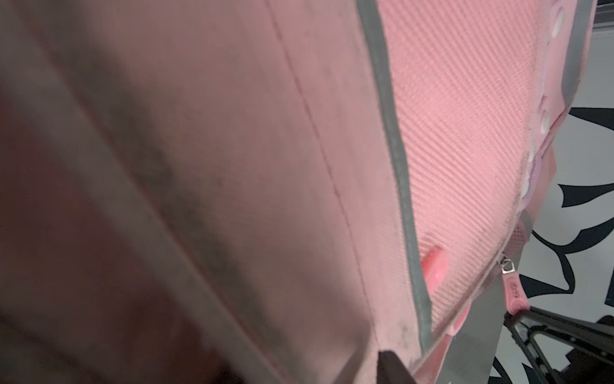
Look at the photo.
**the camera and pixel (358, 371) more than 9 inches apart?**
nope

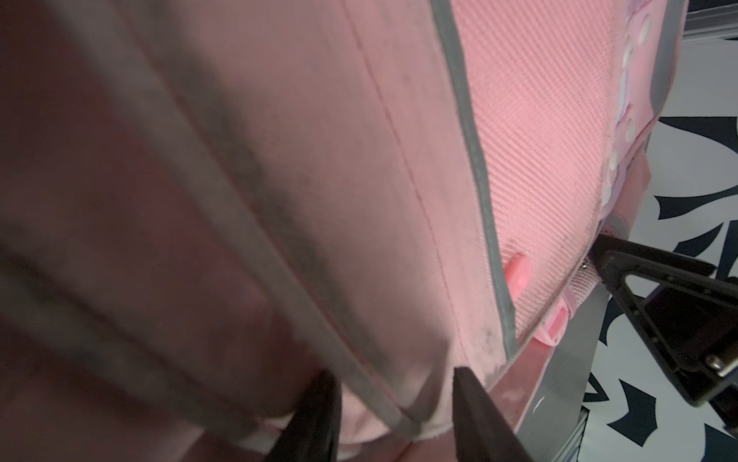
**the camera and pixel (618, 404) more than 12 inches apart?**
yep

